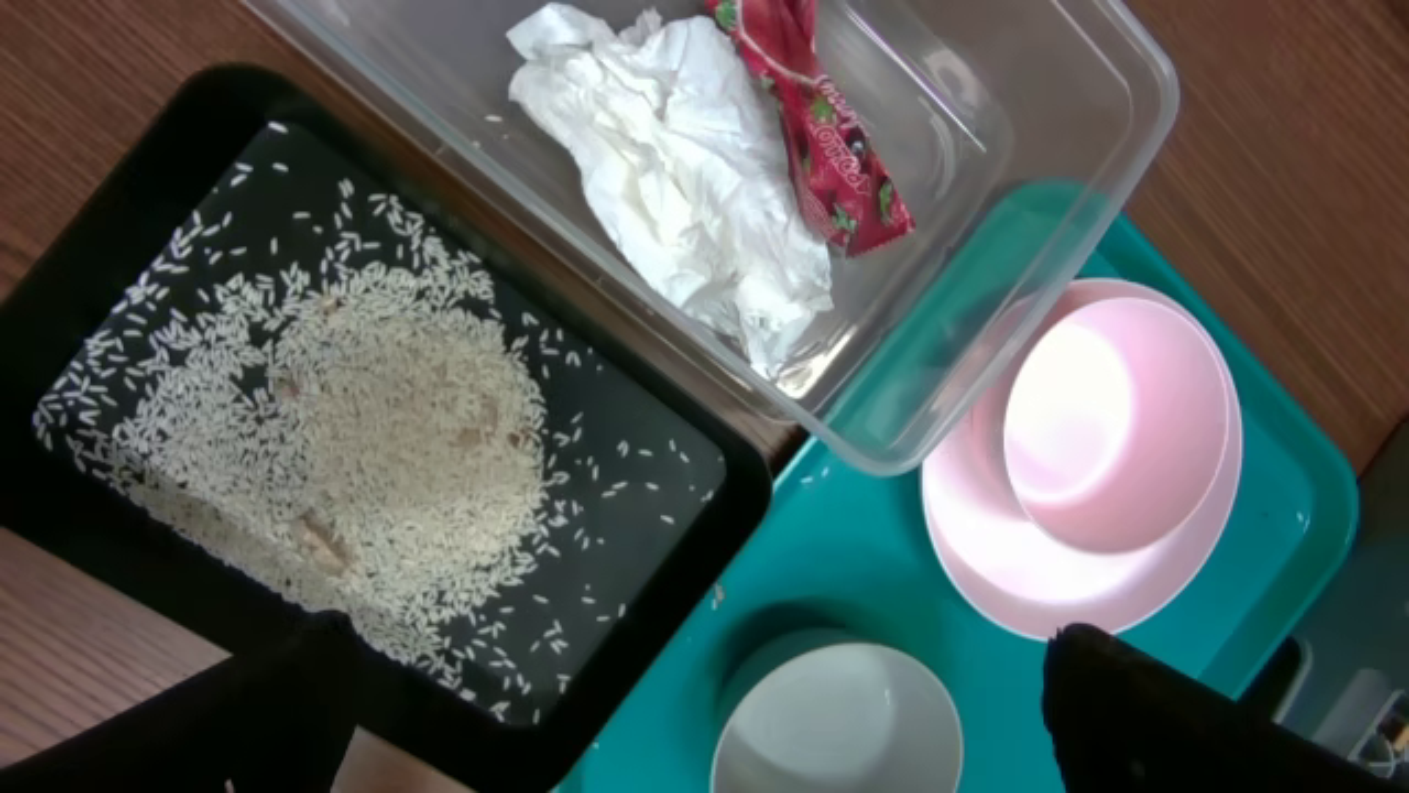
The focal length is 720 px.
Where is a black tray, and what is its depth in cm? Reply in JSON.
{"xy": [60, 507], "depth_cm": 28.4}
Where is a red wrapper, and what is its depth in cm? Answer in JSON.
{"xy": [848, 199], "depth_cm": 28.8}
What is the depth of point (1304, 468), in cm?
41.3
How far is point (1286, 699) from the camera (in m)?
0.391
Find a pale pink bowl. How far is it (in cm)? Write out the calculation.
Position in the image: (1117, 397)
Edges: (1071, 542), (1160, 305)
Size in pixels = √((1160 - 1071)² + (542 - 305)²) = 253 px
Actual size ≈ 12.4 cm
Depth = focal length × actual size / size in pixels = 720 × 12.4 / 253 = 35.3 cm
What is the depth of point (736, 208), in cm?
29.9
